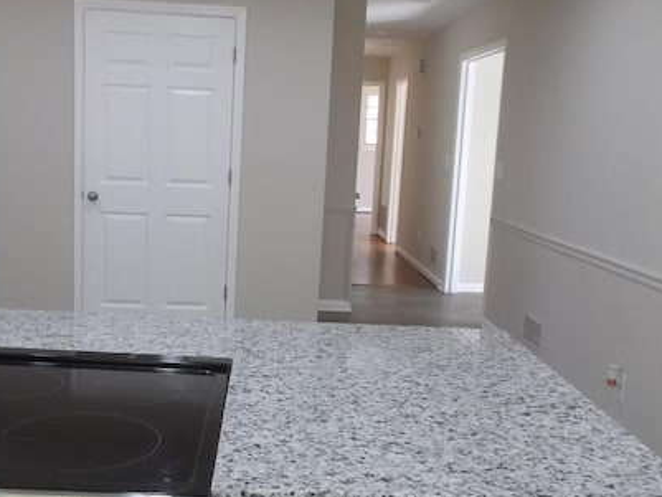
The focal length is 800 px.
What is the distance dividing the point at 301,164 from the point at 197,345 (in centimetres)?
322

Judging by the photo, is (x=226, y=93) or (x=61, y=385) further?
(x=226, y=93)

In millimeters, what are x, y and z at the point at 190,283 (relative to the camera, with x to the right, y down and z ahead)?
(-851, 210, 4809)

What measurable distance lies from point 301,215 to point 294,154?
363mm

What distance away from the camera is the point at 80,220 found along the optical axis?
4685mm

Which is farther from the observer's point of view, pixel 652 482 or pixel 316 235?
pixel 316 235

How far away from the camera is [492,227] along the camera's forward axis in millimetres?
5684

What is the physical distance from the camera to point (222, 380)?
4.69 ft

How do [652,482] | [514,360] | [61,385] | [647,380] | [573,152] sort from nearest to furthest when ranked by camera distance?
[652,482], [61,385], [514,360], [647,380], [573,152]

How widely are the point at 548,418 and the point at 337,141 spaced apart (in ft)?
15.5

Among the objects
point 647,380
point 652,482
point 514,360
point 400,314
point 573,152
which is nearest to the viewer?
point 652,482

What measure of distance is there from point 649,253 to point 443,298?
11.5 feet

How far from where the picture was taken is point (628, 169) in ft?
12.0

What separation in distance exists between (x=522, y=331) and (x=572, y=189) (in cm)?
107

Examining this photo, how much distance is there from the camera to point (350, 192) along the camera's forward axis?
5.99m

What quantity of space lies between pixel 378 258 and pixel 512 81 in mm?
3735

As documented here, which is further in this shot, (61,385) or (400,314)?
(400,314)

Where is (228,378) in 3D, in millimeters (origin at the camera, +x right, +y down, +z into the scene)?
(-185, 236, 1432)

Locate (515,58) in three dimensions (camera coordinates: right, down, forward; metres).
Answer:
(1.19, -1.22, 5.36)

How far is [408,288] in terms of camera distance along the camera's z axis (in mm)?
7206

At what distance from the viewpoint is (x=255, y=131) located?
15.5ft

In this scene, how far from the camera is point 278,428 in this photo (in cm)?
118

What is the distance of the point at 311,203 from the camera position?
479 cm
